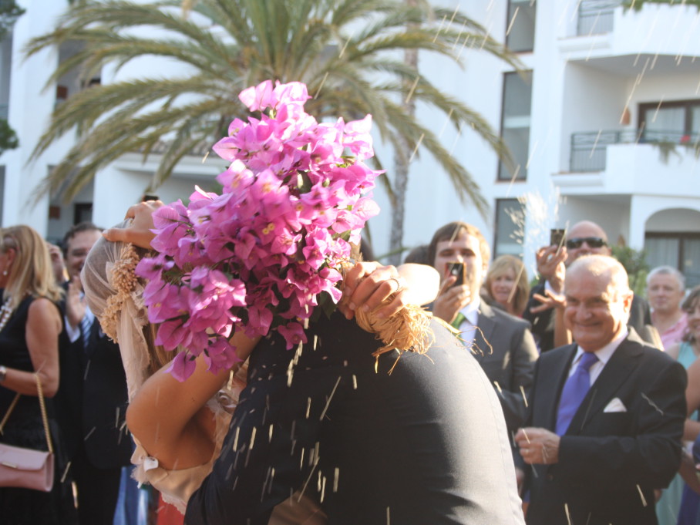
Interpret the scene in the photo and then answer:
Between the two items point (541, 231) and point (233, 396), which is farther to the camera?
point (541, 231)

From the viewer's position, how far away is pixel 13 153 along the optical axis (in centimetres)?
2507

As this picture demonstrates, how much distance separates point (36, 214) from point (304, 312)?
2478 cm

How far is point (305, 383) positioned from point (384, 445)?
26cm

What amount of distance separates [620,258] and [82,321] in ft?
46.2

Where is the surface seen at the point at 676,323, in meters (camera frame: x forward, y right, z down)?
(7.08, 2.73, 0.51)

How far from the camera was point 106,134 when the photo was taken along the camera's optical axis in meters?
11.3

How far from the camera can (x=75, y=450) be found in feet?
17.4

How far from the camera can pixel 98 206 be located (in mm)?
23400

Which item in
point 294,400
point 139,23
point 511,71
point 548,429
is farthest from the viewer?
point 511,71

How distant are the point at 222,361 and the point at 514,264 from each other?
5486 mm

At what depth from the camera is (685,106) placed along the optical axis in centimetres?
2144

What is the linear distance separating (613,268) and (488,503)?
2591mm

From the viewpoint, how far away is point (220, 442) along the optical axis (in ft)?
9.00

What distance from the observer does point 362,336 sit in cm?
225

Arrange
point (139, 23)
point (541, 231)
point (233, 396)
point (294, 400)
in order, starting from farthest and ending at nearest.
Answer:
point (541, 231) → point (139, 23) → point (233, 396) → point (294, 400)

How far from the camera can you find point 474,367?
238cm

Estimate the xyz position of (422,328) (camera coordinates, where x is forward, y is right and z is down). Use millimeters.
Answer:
(2204, 188, 173)

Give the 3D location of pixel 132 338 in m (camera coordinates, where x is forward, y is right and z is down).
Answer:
(2.91, -0.75, 0.26)

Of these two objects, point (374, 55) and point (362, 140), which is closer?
point (362, 140)

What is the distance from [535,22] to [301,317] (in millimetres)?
21409

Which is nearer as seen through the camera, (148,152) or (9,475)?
(9,475)

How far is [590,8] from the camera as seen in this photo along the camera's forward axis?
2152cm
